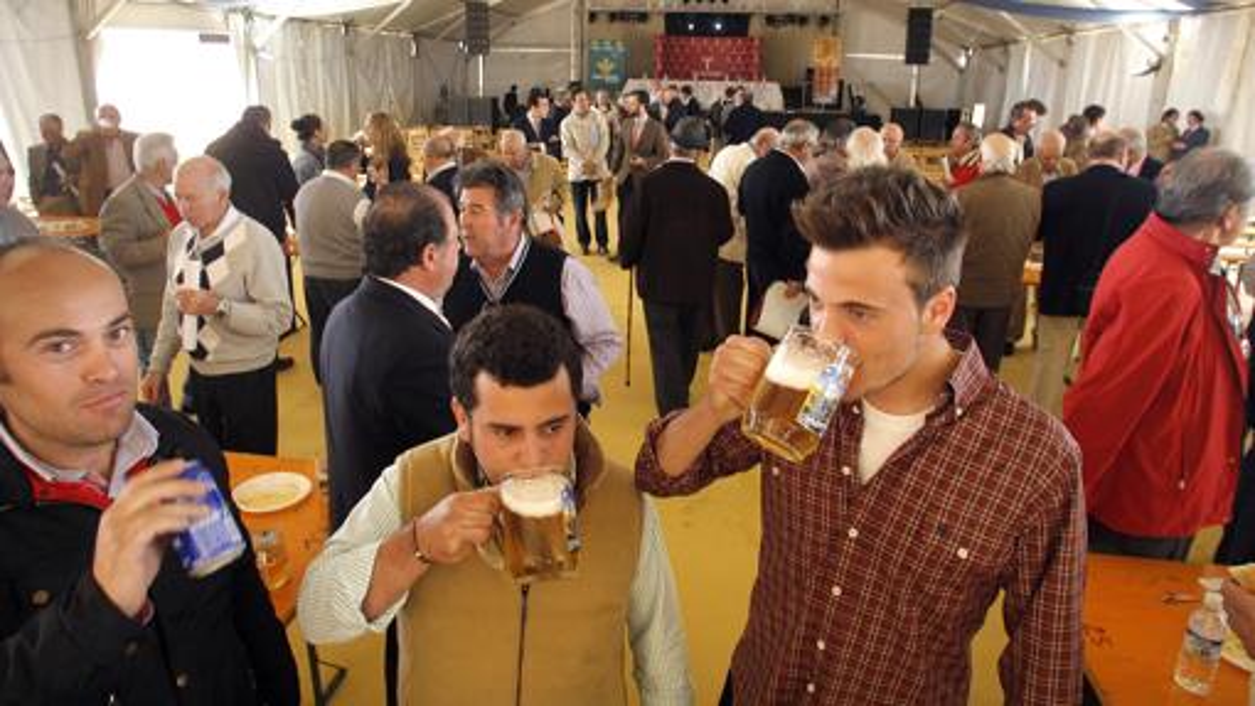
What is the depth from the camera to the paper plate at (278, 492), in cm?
242.4
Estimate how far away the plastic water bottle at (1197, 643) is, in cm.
160.6
